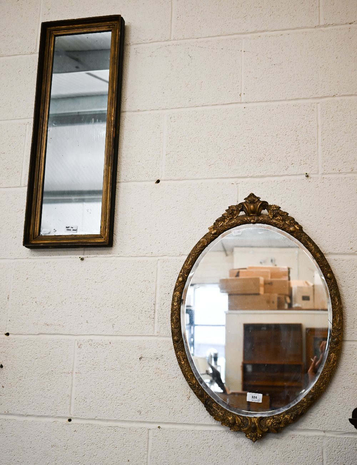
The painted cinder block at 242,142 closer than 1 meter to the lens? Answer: No.
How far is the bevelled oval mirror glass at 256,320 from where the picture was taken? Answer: 1.96 meters.
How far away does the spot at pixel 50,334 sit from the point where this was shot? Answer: 2.08 meters.
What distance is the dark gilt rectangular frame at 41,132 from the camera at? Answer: 2.18 meters.
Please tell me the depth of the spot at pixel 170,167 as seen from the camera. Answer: 2.11 meters.
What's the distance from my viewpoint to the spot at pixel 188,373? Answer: 1.95 meters.
